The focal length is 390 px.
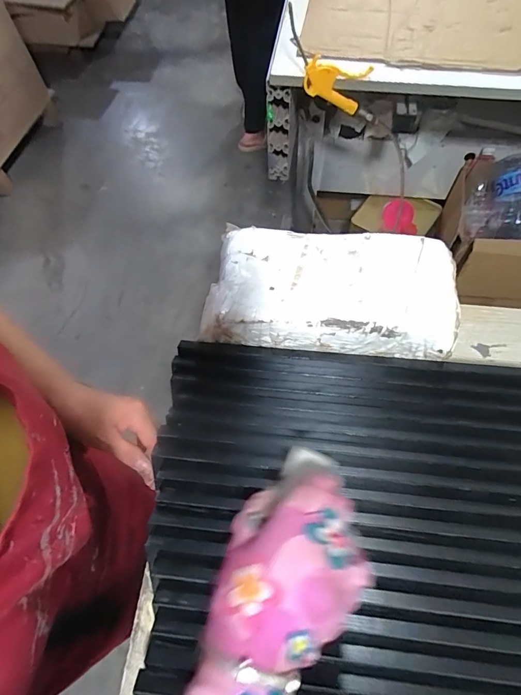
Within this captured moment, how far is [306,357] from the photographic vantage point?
0.398 meters

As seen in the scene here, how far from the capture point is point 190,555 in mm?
322

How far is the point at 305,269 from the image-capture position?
14.92 inches

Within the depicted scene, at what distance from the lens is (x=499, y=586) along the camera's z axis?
1.009 feet

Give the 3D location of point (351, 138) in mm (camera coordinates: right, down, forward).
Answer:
(283, -648, 1198)

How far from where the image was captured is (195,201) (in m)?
1.902

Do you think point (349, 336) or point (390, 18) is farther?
point (390, 18)

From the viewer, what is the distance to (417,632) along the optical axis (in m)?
0.295

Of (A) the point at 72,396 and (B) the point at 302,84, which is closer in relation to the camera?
(A) the point at 72,396

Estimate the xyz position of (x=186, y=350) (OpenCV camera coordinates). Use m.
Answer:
(-0.078, 0.003, 0.403)

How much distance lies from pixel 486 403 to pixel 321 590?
24.4 cm

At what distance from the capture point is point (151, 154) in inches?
86.29

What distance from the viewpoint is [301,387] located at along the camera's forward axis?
0.387m

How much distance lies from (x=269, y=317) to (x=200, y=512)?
0.608ft

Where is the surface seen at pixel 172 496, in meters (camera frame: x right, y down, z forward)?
(-0.078, 0.133, 0.344)

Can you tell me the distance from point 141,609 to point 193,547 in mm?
88

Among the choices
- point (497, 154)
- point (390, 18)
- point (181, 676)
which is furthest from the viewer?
point (497, 154)

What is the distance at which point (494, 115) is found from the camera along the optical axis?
1.129m

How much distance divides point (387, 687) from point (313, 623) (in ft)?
0.367

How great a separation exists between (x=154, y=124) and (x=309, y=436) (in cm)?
264.6

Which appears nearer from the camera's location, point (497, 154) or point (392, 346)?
point (392, 346)

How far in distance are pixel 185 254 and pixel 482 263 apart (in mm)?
1156

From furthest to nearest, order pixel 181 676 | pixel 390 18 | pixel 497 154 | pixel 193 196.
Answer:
pixel 193 196
pixel 497 154
pixel 390 18
pixel 181 676
